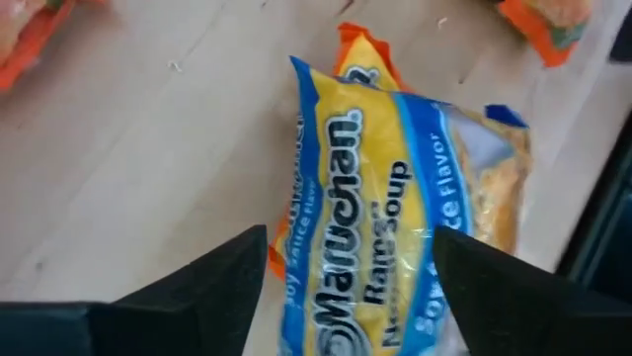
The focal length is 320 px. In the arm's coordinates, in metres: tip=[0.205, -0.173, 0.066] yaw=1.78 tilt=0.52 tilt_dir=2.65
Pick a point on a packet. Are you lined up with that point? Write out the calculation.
Packet: pixel (413, 163)
Spot straight below the gripper: (345, 236)
Offset right in the image ≈ 0.024 m
Offset up in the image ≈ 0.026 m
Image right, in the arm's axes = (cos(yaw), sin(yaw)) = (cos(1.78), sin(1.78)) = (-0.208, 0.978)
Image up, in the arm's axes = (-sin(yaw), cos(yaw)) = (-0.978, -0.208)
Move = offset right × image right + offset up × image up = 0.024 × (-0.208, 0.978) + 0.026 × (-0.978, -0.208) = (-0.030, 0.018) m
Target = tip + move = (0.205, -0.173) + (-0.030, 0.018) = (0.175, -0.155) m
Distance to move = √((-0.030)² + 0.018²) = 0.035 m
Lined up (within 0.02 m)? 0.035 ≥ 0.02, so no
